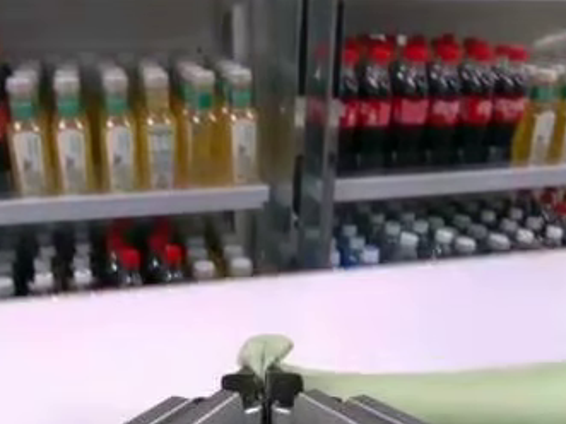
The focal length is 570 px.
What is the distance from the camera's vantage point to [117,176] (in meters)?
0.939

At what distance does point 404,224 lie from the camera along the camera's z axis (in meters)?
1.278

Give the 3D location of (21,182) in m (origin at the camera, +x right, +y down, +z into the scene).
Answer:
(-0.431, -0.050, 0.893)

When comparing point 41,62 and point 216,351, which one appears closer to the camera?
point 216,351

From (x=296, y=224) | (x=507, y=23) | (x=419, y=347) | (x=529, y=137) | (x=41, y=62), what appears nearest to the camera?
(x=419, y=347)

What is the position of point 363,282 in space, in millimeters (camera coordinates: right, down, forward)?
(67, 60, 485)

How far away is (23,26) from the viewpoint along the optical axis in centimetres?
110.7

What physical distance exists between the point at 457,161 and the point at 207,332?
34.85 inches

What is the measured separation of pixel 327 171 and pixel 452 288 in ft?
1.500

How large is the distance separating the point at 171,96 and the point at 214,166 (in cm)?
14.5

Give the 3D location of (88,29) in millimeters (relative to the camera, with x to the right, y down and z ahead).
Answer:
(-405, -376, 1153)

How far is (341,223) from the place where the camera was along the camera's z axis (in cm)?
130.4

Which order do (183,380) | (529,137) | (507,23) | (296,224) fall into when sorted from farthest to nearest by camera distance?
(507,23) > (529,137) > (296,224) > (183,380)

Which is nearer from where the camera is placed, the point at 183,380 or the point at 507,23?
the point at 183,380

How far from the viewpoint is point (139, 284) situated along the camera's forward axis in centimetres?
99.3

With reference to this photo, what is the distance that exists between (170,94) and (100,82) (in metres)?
0.124

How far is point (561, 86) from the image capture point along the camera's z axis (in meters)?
1.213

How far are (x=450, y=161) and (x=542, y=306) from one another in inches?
28.54

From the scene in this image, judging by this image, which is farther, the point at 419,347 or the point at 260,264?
the point at 260,264

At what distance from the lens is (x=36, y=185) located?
0.898m

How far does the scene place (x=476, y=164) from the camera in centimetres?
117.3

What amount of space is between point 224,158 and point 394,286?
0.573 m

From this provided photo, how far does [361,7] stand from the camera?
1324 mm
